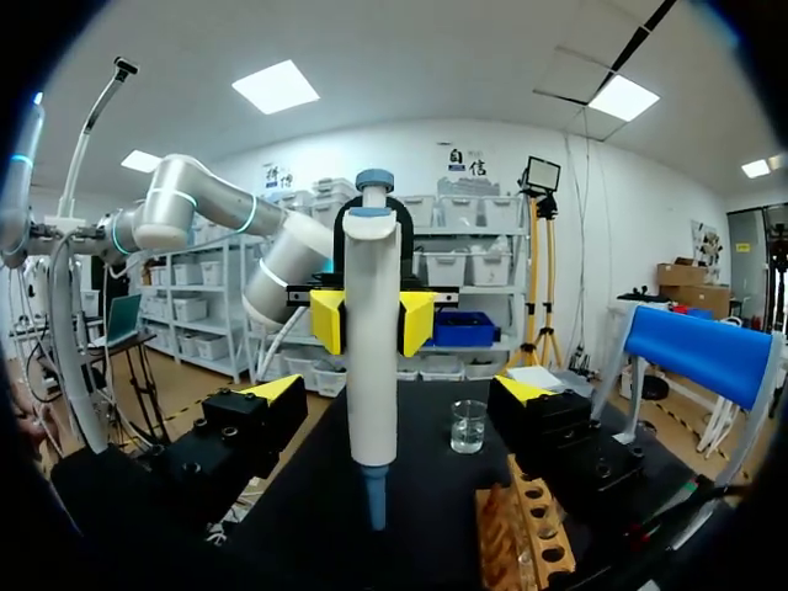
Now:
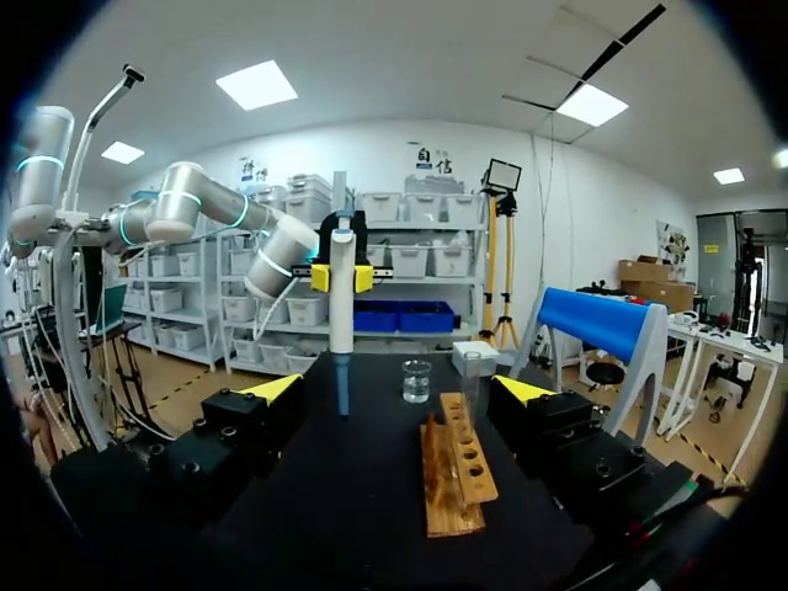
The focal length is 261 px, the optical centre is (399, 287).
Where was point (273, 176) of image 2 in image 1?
[298, 182]
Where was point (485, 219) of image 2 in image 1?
[525, 223]
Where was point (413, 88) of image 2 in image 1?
[440, 85]
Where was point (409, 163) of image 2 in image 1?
[441, 165]
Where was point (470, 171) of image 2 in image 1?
[506, 172]
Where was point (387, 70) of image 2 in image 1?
[411, 67]
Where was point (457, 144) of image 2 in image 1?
[489, 144]
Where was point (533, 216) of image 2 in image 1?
[571, 218]
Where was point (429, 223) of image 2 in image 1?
[465, 228]
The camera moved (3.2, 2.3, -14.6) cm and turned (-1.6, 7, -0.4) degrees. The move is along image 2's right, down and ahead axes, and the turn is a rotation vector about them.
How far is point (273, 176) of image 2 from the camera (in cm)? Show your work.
Match in image 1: (298, 182)
Lens distortion: too large to triangulate
Depth ≈ 241.8 cm
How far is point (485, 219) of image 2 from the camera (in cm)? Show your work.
Match in image 1: (525, 223)
Lens distortion: too large to triangulate
Depth ≈ 190.9 cm
